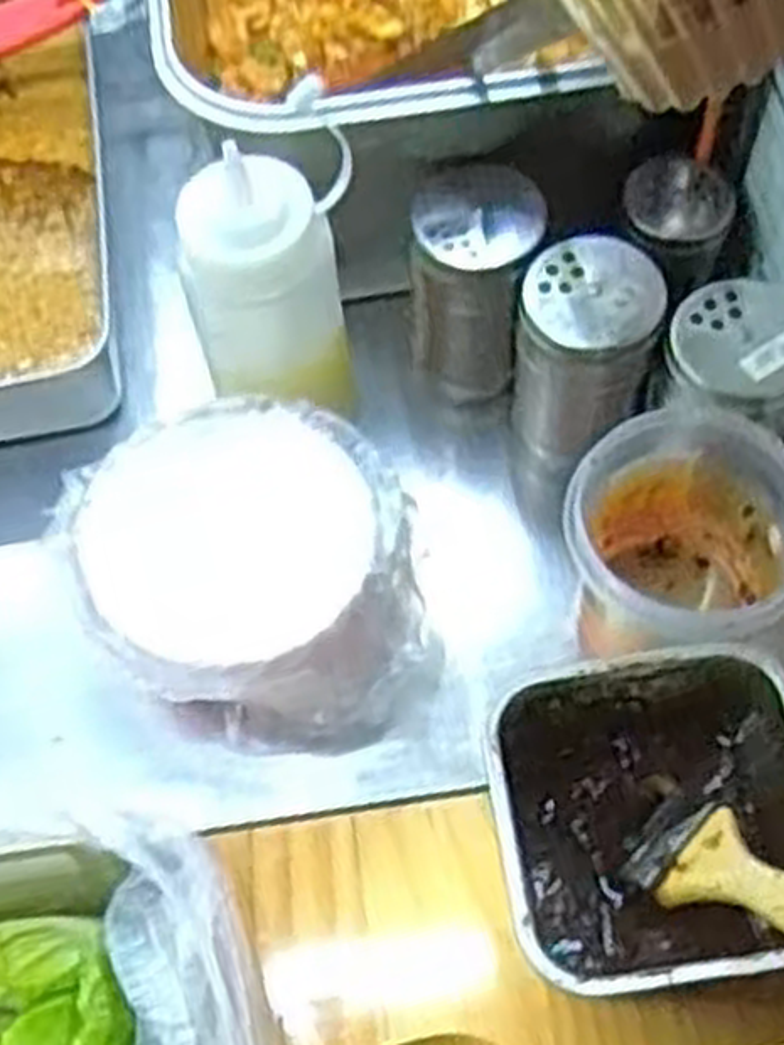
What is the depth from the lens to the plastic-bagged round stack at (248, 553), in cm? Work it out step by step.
Opposite edges: (70, 570), (416, 570)
Real size across the view ≈ 15.0 cm
Size in the image = 416 - 70 = 346 px
Focal length ≈ 1340 px
Depth = focal length * real size / size in the image = 1340 * 15.0 / 346 = 58.1 cm
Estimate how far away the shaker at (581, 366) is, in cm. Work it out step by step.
Opposite edges: (617, 236), (547, 465)
Real size across the view ≈ 10.8 cm
Size in the image = sqrt((617 - 547)^2 + (465 - 236)^2) = 239 px
Depth = focal length * real size / size in the image = 1340 * 10.8 / 239 = 60.6 cm
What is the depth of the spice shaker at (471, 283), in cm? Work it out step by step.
Opposite edges: (478, 162), (478, 403)
Real size across the view ≈ 11.5 cm
Size in the image = 403 - 162 = 241 px
Depth = focal length * real size / size in the image = 1340 * 11.5 / 241 = 63.9 cm
